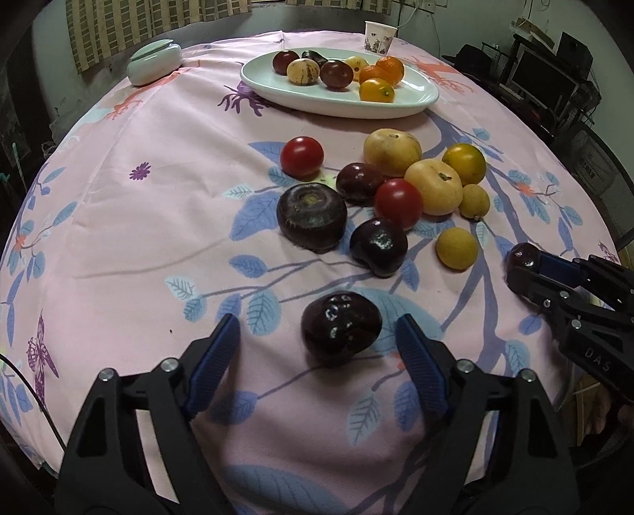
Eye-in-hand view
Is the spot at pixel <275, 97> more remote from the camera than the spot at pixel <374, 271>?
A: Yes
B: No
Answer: A
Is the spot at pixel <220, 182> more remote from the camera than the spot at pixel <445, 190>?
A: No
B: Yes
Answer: B
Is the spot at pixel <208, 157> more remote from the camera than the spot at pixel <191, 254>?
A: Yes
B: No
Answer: A
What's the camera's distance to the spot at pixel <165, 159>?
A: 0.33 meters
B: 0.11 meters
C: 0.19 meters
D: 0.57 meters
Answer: C
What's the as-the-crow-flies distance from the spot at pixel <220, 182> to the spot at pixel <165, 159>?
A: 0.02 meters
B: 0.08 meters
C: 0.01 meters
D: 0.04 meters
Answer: B
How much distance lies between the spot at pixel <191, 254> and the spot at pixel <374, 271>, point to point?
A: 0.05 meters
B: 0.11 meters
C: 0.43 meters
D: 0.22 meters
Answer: B
